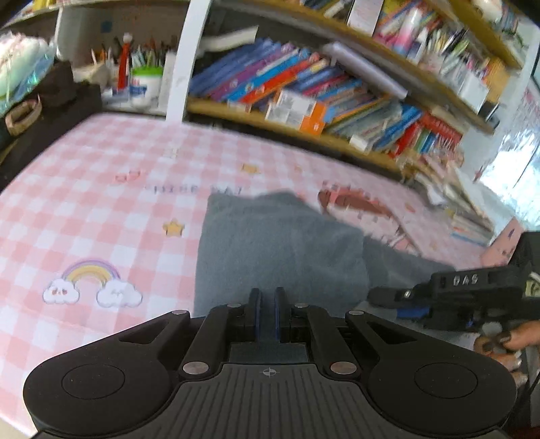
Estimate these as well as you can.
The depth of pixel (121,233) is 9.5 in.
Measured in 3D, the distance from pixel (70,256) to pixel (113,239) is 2.1 in.
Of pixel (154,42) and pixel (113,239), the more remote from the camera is pixel (154,42).
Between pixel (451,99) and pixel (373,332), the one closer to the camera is pixel (373,332).
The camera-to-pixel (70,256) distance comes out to 7.7 in.
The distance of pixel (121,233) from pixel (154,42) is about 24.6 in.
